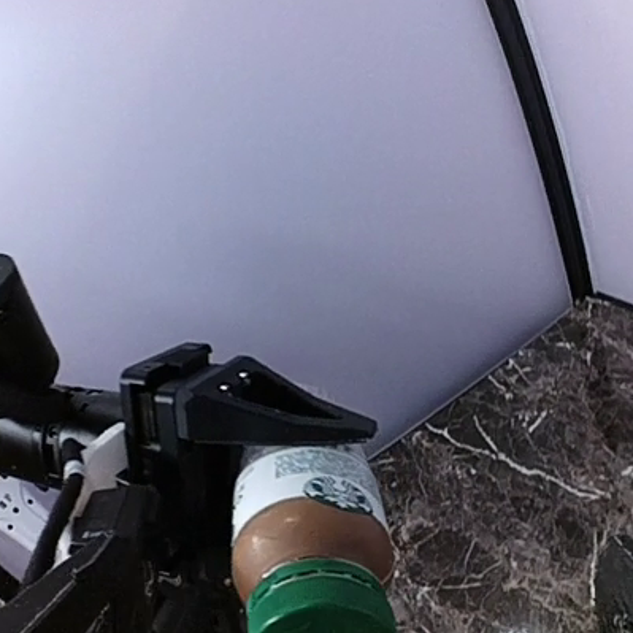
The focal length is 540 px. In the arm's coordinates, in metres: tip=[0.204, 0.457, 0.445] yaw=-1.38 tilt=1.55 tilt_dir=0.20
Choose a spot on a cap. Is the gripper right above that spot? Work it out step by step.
Cap: at (321, 622)
Spot straight below the gripper: below the picture
Offset right in the picture ≈ -0.023 m
Offset up in the picture ≈ 0.009 m
Picture right, in the arm's axes = (cos(yaw), sin(yaw)) = (cos(-1.38), sin(-1.38)) = (0.190, -0.982)
Picture up, in the arm's axes = (-sin(yaw), cos(yaw)) = (0.982, 0.190)
Move = offset right · picture right + offset up · picture up = -0.023 · (0.190, -0.982) + 0.009 · (0.982, 0.190) = (0.004, 0.024) m
New position = tip + move = (0.204, 0.457) + (0.004, 0.024) = (0.208, 0.481) m
Distance to move = √(0.004² + 0.024²) = 0.024 m
Lined up (within 0.02 m)? 0.024 ≥ 0.02, so no
